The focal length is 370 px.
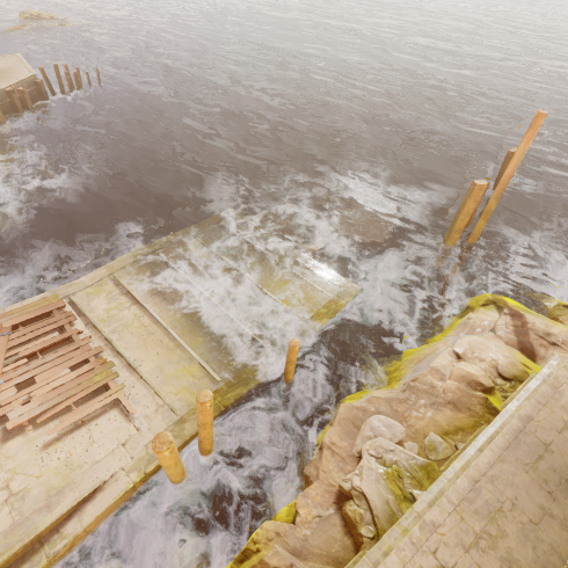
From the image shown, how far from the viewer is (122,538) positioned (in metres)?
8.20

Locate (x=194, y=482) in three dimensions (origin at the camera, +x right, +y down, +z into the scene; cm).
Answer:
(-215, 470, 910)

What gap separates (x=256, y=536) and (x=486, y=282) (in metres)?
12.3

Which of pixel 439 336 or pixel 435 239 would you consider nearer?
pixel 439 336

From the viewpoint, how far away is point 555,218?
17962mm

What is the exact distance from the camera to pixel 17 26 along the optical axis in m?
40.2

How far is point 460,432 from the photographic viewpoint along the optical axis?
26.0ft

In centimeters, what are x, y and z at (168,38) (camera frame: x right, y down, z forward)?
(-1372, -2916, 4208)

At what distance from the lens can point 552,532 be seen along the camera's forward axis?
18.1ft

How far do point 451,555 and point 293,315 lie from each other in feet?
24.4

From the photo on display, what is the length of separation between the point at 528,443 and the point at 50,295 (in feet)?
42.4

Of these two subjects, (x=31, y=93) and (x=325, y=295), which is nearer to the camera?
(x=325, y=295)

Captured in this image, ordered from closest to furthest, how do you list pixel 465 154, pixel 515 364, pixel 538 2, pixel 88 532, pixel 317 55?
pixel 88 532
pixel 515 364
pixel 465 154
pixel 317 55
pixel 538 2

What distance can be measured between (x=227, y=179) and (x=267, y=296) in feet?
31.4

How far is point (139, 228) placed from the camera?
16196mm

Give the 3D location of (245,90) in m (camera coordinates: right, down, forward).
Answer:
(-3.24, -16.02, 29.70)

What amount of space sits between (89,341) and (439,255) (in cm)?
1296

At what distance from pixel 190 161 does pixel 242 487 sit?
1717 centimetres

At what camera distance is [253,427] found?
10228 millimetres

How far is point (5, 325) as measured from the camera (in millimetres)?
10375

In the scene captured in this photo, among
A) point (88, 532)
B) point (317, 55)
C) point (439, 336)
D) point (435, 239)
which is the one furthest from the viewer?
point (317, 55)

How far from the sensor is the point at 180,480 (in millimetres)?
8240

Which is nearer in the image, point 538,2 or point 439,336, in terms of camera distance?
point 439,336
